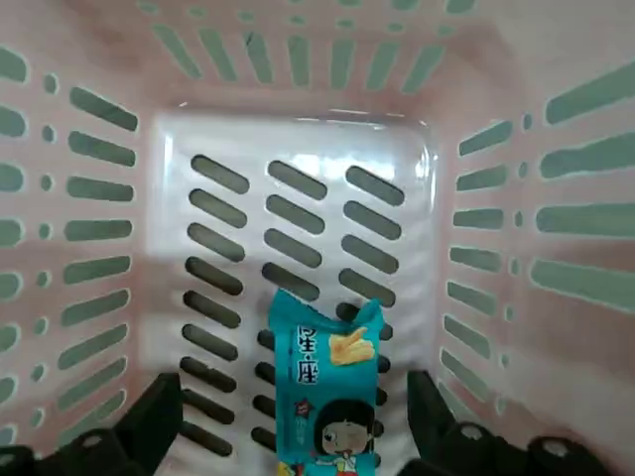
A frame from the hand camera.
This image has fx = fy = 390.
whats the distance gripper tips -> the small teal snack
A rough figure will do.
2cm.
